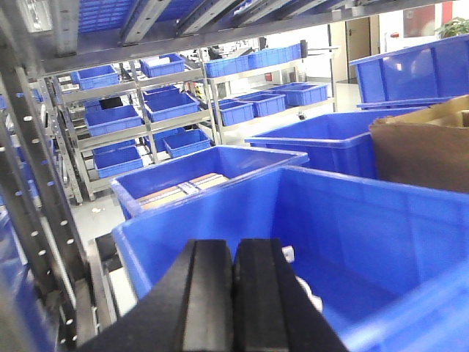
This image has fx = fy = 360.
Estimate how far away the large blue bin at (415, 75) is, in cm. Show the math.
Physical size ~ 15.9 cm
Edges: (409, 48), (421, 98)
Apparent size = sqrt((421 - 409)**2 + (98 - 48)**2) = 51 px
Depth = focal length * physical size / apparent size = 360 * 15.9 / 51 = 112.2 cm
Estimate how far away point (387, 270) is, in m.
0.493
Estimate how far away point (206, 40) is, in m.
1.010
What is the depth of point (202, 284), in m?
0.093
